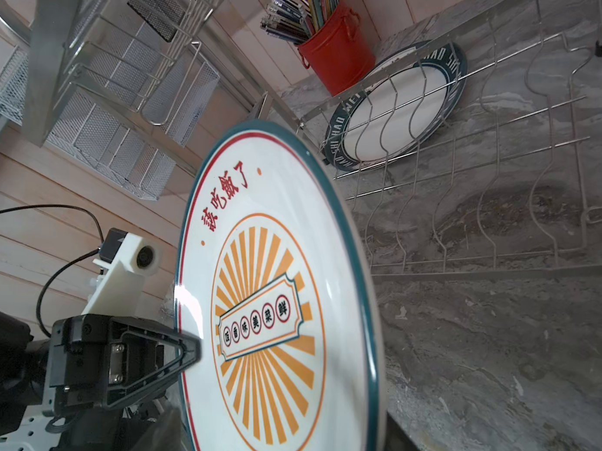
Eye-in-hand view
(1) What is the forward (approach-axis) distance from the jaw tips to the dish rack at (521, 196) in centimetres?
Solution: 19.6 cm.
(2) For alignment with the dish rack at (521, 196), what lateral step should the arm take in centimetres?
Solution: 23.2 cm to the right.
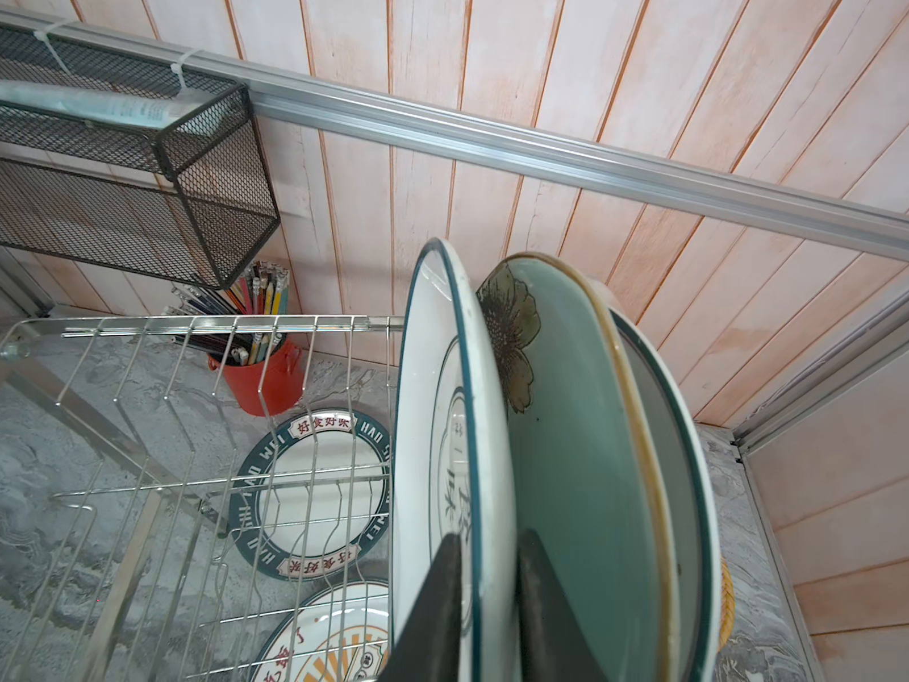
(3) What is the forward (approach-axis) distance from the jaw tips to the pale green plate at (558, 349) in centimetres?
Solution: 4.4 cm.
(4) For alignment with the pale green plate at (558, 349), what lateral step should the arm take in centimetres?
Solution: 2.3 cm to the right.
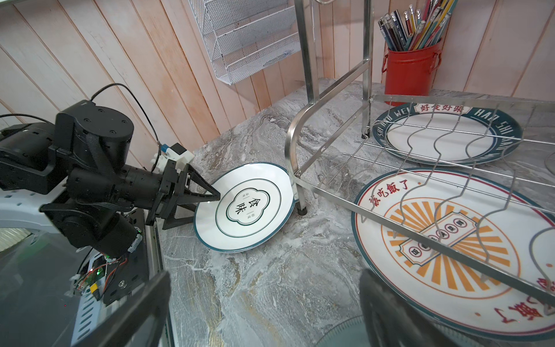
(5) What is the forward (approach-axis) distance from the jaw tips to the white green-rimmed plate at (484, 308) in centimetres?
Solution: 4.4 cm.
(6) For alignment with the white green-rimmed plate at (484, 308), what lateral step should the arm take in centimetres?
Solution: 20.8 cm to the right.
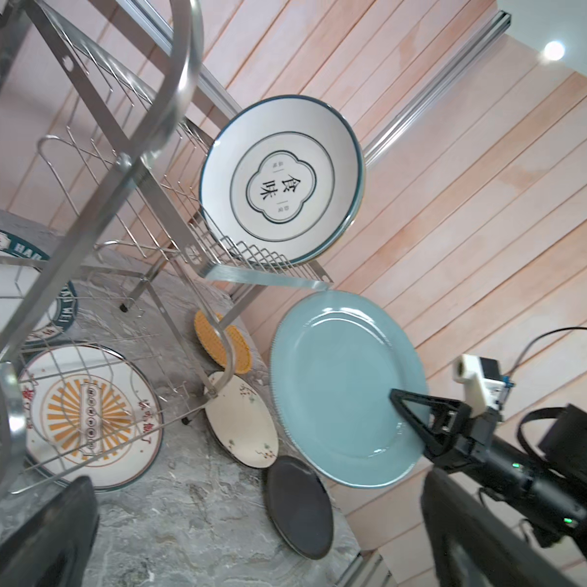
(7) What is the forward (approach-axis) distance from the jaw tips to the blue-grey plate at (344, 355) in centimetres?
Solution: 28.9 cm.
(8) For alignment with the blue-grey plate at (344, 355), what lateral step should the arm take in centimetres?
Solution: 11.6 cm to the right.
